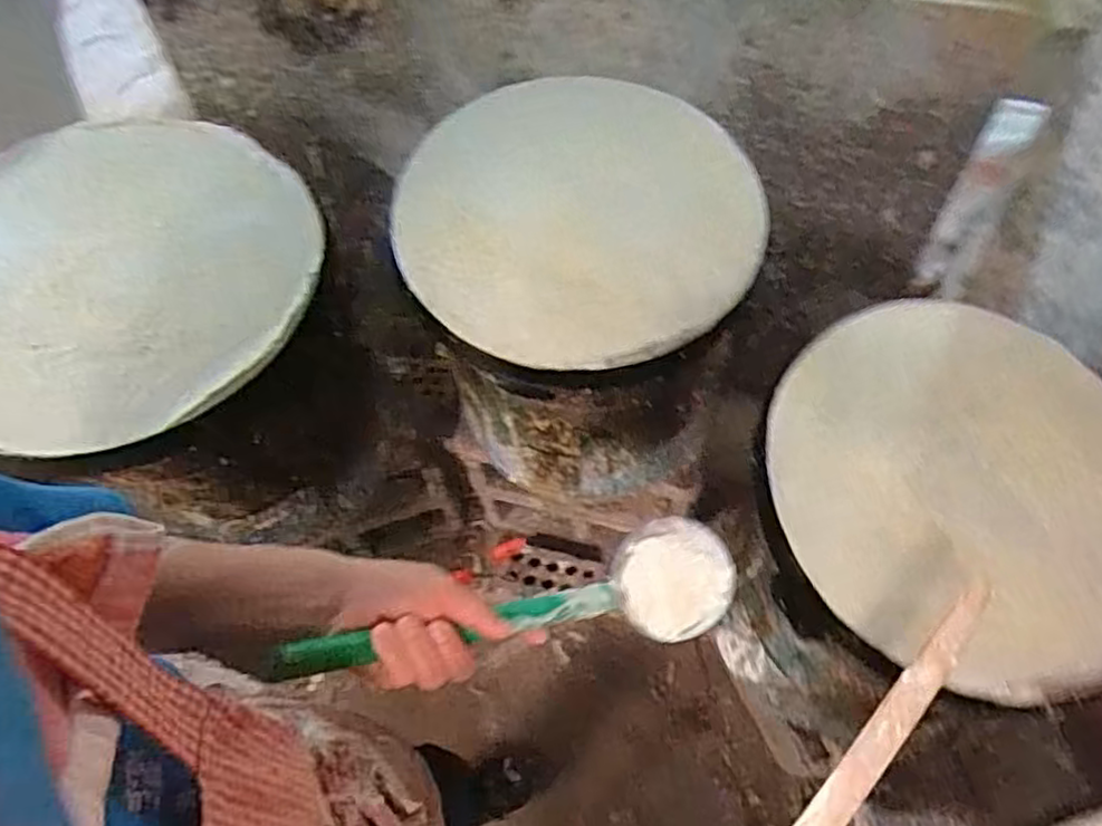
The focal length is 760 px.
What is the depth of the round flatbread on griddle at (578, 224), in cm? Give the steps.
Edges: (389, 224), (769, 224)
Actual size ≈ 39.6 cm
Size in pixels = 769 − 389 = 380 px
Distance = focal length × actual size ÷ size in pixels = 760 × 39.6 ÷ 380 = 79.2 cm
